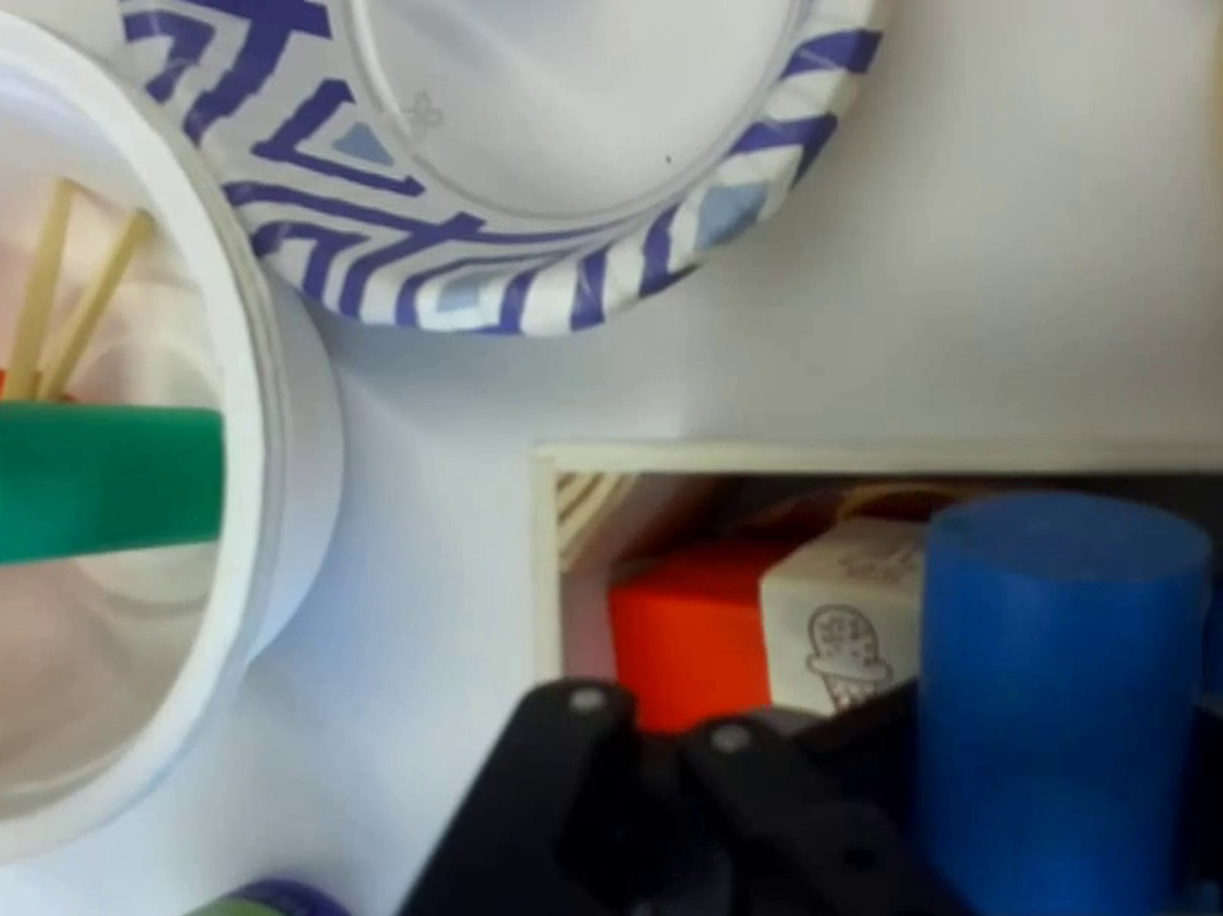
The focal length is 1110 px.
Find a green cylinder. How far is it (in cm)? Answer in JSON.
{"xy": [12, 483], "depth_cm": 18.8}
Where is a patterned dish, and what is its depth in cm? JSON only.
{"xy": [404, 252], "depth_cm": 20.6}
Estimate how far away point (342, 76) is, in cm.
23.0
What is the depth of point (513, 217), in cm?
22.5
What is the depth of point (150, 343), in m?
0.248
